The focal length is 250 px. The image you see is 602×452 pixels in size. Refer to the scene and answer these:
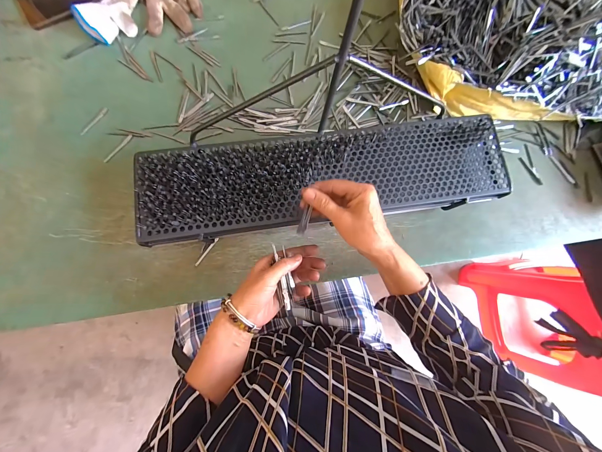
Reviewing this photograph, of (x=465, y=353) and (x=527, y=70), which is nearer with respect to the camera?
(x=465, y=353)

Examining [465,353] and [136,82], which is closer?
[465,353]

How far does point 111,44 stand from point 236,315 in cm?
57.6

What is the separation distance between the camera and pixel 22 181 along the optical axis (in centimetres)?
43.6

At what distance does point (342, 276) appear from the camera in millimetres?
461

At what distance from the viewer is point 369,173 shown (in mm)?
416

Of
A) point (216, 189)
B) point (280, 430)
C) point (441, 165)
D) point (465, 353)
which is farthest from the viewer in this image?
point (441, 165)

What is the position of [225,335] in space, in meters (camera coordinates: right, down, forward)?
(-0.094, 0.136, 0.314)

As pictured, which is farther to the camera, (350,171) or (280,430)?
(350,171)

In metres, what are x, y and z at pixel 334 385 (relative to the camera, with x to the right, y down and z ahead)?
(0.037, 0.174, 0.276)

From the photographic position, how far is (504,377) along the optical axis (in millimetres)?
281

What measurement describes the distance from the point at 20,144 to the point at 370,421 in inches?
26.53

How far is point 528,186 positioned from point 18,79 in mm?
1000

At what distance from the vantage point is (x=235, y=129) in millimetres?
485

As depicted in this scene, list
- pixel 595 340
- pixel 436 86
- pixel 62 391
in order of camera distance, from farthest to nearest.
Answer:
pixel 62 391, pixel 595 340, pixel 436 86

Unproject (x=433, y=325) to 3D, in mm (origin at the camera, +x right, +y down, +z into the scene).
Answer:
(163, 122, 310)

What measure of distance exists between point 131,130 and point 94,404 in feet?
3.539

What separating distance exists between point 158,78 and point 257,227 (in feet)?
1.205

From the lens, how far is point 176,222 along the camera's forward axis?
37.9 cm

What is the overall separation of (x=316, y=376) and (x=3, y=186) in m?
0.597

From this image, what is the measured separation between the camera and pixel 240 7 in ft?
1.736

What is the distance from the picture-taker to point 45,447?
89.8 cm

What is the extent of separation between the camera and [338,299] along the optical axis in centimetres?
48.3
